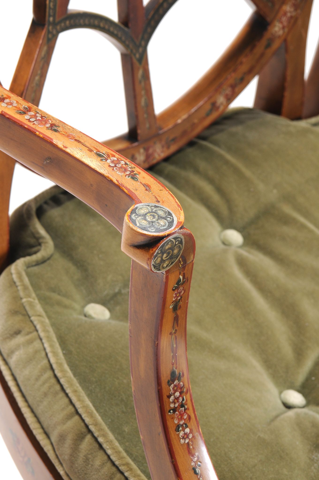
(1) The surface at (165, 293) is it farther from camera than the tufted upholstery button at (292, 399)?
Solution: no
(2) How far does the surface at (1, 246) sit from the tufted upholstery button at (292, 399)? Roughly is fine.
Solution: Roughly 30cm.
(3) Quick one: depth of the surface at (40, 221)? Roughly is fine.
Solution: Depth: 79cm.
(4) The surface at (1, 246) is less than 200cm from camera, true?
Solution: yes
